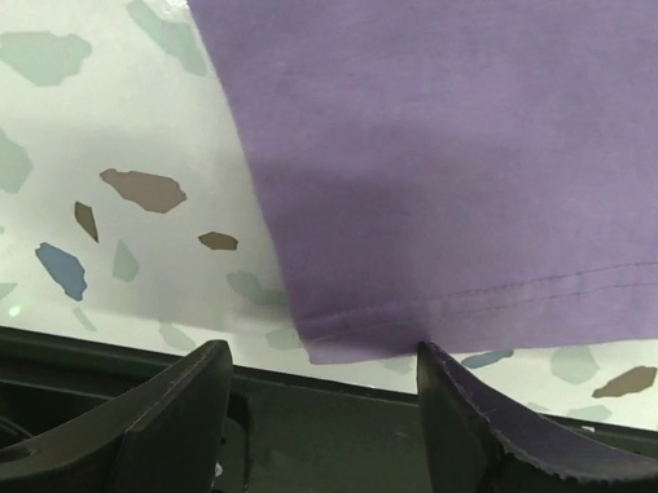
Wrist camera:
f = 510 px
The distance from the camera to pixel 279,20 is 0.101 m.
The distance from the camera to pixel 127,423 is 0.086 m.
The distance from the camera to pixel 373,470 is 0.192 m.
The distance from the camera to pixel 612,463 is 0.060 m.
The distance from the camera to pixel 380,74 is 0.105 m.
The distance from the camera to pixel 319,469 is 0.195 m.
